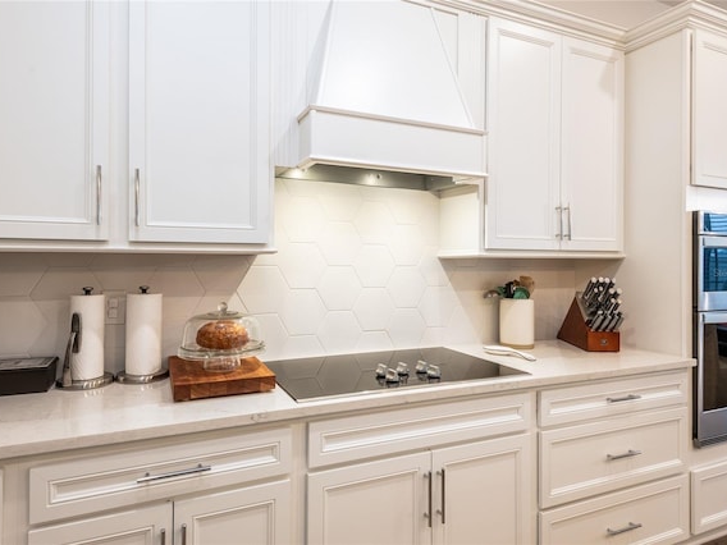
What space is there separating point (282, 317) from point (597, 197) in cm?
162

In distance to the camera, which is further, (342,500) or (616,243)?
(616,243)

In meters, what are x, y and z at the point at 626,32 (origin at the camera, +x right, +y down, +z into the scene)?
(1.29, -1.18, 2.31)

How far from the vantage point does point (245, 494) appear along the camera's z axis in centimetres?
130

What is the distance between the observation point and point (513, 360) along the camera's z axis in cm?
204

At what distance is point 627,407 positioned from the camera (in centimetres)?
194

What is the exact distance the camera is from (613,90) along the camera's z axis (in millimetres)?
2325

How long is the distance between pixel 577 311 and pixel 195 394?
187 centimetres

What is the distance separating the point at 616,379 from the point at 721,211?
3.27 feet

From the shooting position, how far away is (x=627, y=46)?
2341 millimetres

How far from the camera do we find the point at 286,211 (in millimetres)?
1969

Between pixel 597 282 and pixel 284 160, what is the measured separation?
1578mm

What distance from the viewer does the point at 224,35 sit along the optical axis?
153 centimetres

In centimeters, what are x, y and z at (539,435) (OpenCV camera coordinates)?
(67, 62, 177)

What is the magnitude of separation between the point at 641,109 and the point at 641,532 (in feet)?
6.34

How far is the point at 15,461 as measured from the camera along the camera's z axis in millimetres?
1089

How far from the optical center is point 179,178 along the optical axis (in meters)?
1.48

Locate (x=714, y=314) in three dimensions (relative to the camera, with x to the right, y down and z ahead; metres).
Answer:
(1.57, 0.19, 2.12)

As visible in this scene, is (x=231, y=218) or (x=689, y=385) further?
(x=689, y=385)

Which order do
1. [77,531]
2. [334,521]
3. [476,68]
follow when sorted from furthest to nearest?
[476,68] > [334,521] > [77,531]

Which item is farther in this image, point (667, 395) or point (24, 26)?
point (667, 395)

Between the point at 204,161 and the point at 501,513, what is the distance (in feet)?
5.31

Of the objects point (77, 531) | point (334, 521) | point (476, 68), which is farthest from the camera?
point (476, 68)
